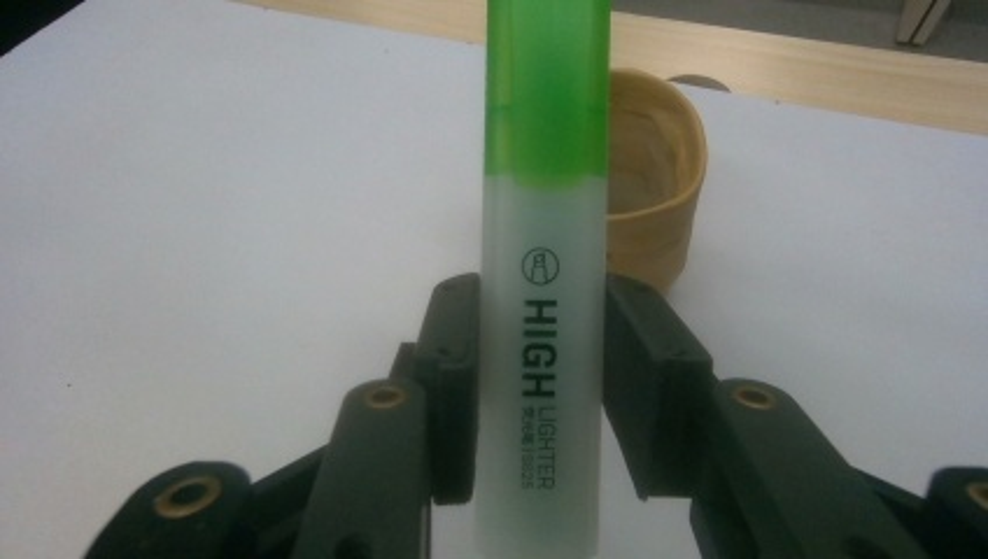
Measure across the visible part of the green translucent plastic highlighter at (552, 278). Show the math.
True size ≈ 2.0 cm
Edge pixels: (483, 277), (602, 280)
Apparent size = √((602 - 483)² + (280 - 277)²) = 119 px
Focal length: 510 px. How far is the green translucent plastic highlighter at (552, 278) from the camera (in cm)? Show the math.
Depth = focal length · true size / apparent size = 510 · 2.0 / 119 = 8.6 cm
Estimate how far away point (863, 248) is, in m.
0.229
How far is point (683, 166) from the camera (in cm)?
18.1
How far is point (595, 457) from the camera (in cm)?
8.9
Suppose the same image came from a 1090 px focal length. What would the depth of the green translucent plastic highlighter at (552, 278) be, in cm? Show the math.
Depth = focal length · true size / apparent size = 1090 · 2.0 / 119 = 18.3 cm
